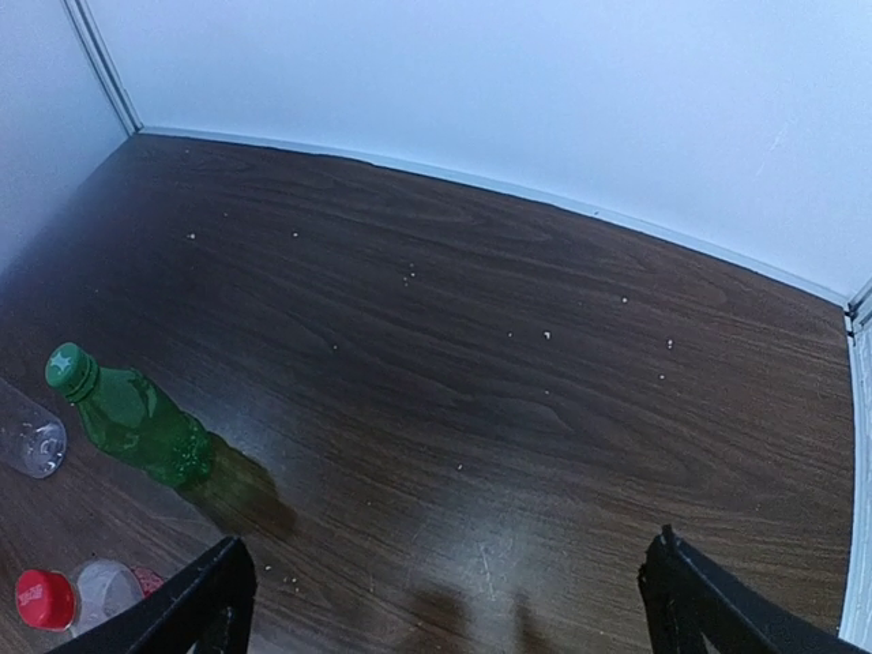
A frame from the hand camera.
<question>What side-to-side motion aligns the claw with the green cap at (x=71, y=368)?
A. 21.1 cm to the left
B. 21.1 cm to the right</question>
<answer>A</answer>
<question>How far does the TCP still need to travel forward to reach the level of the green bottle at (x=131, y=418)?
A. 13.3 cm
B. 6.6 cm</question>
<answer>A</answer>
<question>The green bottle at (x=131, y=418), left or right of the fingertips, and how much?
A. 19.7 cm to the left
B. 19.7 cm to the right</question>
<answer>A</answer>
<question>What's the remaining forward stroke to the green cap at (x=71, y=368)?
A. 6.0 cm
B. 38.0 cm
C. 20.5 cm
D. 11.1 cm</question>
<answer>D</answer>
